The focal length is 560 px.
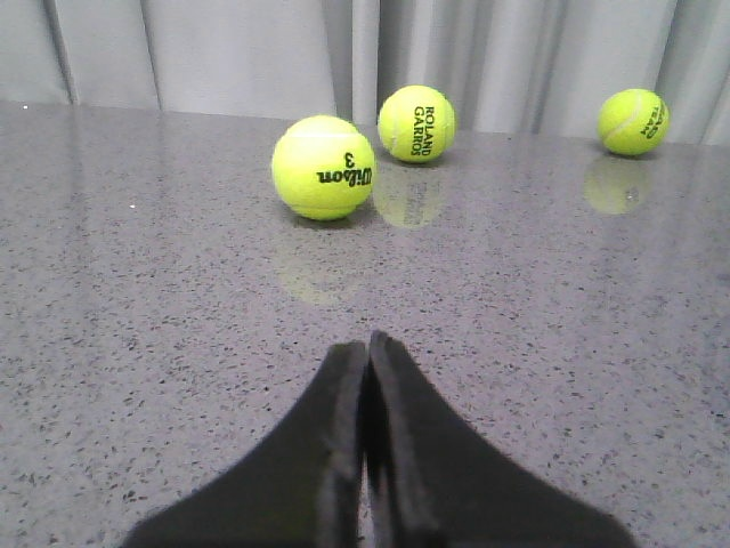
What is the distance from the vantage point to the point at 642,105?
20.70 inches

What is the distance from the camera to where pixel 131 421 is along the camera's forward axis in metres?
0.204

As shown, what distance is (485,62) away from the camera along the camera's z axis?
601mm

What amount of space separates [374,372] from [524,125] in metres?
0.583

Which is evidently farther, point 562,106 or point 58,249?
point 562,106

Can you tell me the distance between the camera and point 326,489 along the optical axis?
6.2 centimetres

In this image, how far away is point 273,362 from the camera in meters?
0.237

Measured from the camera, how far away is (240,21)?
57.6 centimetres

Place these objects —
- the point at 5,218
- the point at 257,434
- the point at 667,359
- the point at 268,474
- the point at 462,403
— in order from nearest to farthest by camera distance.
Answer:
the point at 268,474 < the point at 257,434 < the point at 462,403 < the point at 667,359 < the point at 5,218

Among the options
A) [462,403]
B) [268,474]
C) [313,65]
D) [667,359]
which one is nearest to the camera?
[268,474]

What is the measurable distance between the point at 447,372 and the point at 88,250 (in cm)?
21.3

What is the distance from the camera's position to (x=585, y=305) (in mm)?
296

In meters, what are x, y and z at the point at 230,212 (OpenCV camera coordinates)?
(-0.091, -0.026, 0.378)

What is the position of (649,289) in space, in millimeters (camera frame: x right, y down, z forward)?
(158, 21, 316)

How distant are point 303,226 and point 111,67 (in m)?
0.370

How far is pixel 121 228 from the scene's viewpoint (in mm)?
347

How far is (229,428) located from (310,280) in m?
0.112

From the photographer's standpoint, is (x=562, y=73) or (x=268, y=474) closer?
(x=268, y=474)

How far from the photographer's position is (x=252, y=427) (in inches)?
8.05

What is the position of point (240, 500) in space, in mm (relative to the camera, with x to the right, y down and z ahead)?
(-13, 27, 60)

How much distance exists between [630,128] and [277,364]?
0.438m

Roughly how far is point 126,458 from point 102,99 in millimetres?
525

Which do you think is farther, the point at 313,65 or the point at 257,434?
the point at 313,65
